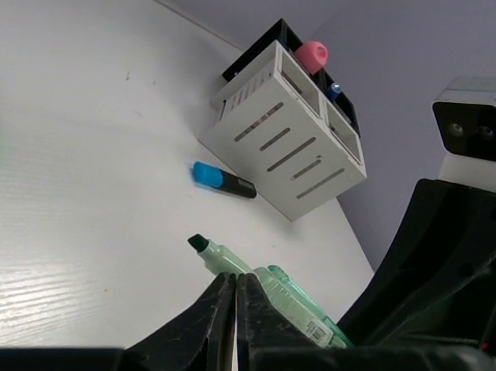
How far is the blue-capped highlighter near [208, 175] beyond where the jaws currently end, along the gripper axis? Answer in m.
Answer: about 0.264 metres
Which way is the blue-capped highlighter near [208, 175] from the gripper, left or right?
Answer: left
